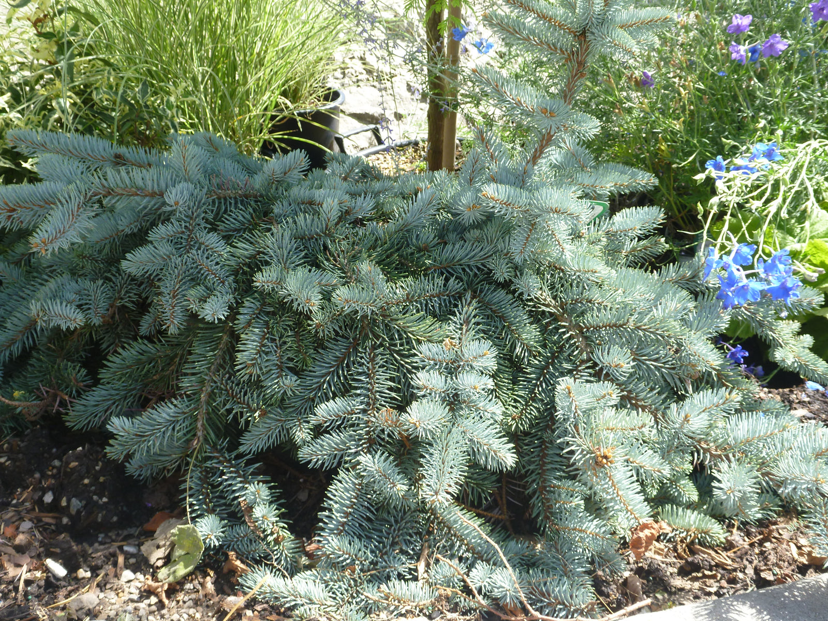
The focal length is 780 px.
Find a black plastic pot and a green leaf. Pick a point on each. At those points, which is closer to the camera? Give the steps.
Black plastic pot: pixel (308, 131), depth ≈ 134.7 cm
Green leaf: pixel (182, 553), depth ≈ 65.3 cm
Depths: 65.3 < 134.7
Closer: green leaf
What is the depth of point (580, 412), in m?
0.641
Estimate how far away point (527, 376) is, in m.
0.714
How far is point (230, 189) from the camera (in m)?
0.744
